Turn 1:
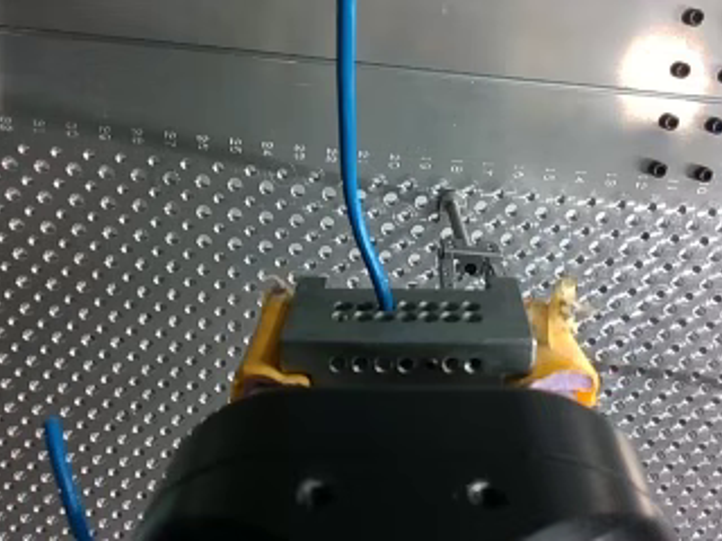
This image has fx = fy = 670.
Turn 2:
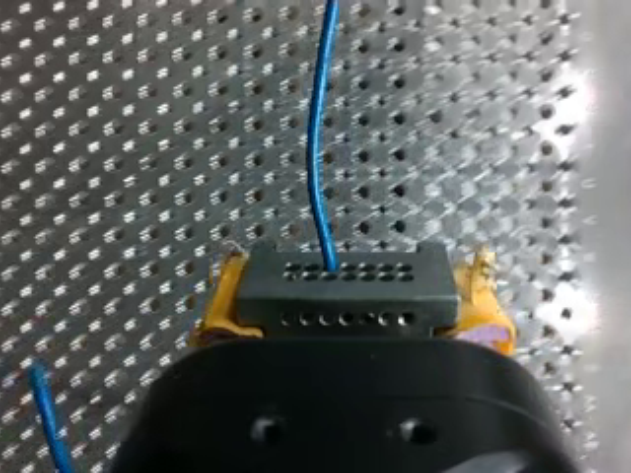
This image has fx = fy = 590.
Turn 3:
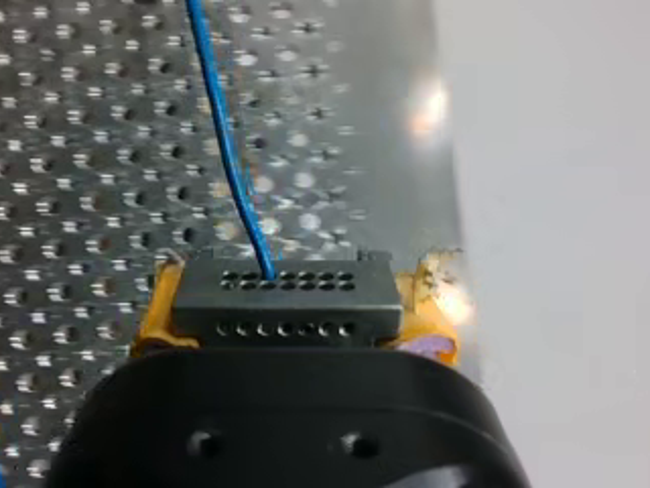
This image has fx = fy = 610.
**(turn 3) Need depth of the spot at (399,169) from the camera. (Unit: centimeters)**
around 29.4 cm

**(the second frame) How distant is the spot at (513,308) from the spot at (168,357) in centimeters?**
around 19.4 cm

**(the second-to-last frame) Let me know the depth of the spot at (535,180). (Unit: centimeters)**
around 32.0 cm

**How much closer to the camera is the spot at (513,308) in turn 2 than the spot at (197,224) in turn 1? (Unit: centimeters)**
13.2 cm

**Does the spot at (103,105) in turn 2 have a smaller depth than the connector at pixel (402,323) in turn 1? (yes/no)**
no

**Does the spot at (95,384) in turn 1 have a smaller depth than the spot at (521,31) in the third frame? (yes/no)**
no

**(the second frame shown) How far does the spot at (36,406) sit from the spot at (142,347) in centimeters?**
around 6.9 cm

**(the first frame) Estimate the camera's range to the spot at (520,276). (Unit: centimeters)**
around 45.4 cm

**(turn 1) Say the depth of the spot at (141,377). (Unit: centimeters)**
around 49.5 cm

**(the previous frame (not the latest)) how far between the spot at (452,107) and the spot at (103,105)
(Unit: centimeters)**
around 19.7 cm

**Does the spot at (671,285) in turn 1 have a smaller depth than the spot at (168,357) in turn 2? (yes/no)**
no

